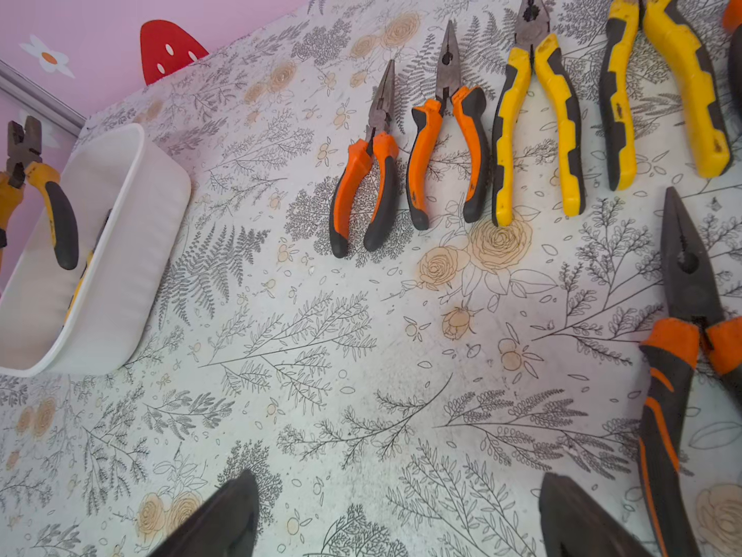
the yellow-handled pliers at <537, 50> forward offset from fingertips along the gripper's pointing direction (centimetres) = 21.5
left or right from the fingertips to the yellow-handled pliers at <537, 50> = right
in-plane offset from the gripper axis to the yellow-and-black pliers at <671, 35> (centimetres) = 15.5 to the right, 12.7 up
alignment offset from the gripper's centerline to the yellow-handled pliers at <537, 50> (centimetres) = 9.4 to the right, 12.5 up
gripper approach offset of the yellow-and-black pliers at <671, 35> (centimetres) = 17.7
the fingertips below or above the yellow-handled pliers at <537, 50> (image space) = below
